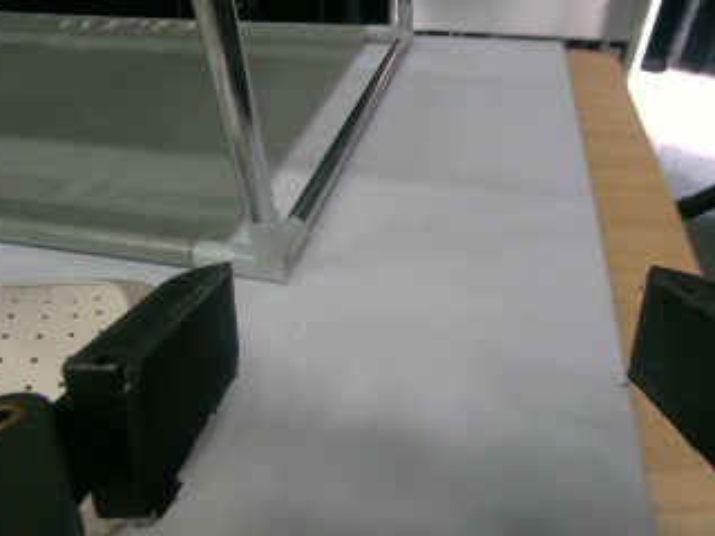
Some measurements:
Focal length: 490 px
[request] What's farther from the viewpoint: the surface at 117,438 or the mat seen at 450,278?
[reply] mat seen at 450,278
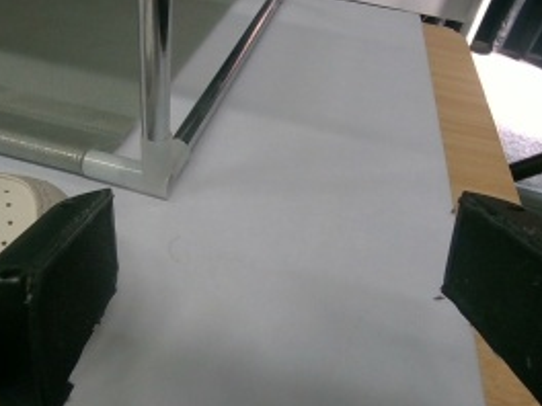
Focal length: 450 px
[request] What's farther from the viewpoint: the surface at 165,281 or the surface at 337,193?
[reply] surface at 337,193
